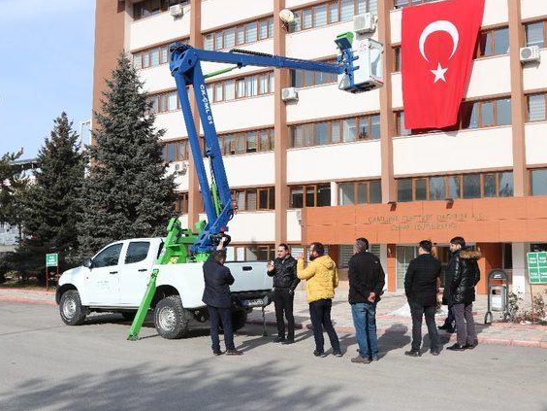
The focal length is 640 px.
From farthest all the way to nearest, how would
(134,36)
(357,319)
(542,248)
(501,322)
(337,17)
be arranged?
(134,36) > (337,17) > (542,248) > (501,322) > (357,319)

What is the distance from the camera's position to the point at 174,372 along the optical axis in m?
8.67

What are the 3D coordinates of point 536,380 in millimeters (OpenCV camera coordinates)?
(3408, 2260, 8220)

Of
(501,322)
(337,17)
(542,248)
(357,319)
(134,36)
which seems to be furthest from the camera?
(134,36)

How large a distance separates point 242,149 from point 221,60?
1883 cm

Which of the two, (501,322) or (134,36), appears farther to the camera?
(134,36)

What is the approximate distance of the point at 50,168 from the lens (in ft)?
103

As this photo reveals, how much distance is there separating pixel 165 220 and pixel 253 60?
1329 cm

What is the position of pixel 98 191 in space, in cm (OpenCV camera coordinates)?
(-733, -57, 2692)

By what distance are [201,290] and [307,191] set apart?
2004cm

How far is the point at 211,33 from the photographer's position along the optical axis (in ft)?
116

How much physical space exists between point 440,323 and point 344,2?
20.7m

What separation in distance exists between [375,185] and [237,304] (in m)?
18.5

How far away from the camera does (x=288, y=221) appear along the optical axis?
1252 inches

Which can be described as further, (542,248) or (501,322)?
(542,248)

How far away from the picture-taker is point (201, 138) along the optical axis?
35.1 meters

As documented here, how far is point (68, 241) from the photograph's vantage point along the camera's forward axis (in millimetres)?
31548

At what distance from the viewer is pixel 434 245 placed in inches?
1079

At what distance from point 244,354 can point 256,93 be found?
24512 mm

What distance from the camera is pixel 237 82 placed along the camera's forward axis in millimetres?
34323

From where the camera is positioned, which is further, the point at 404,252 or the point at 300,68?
the point at 404,252

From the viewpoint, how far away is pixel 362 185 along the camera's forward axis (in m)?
29.8

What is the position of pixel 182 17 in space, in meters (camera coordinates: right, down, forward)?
(-5.15, -10.63, 36.44)
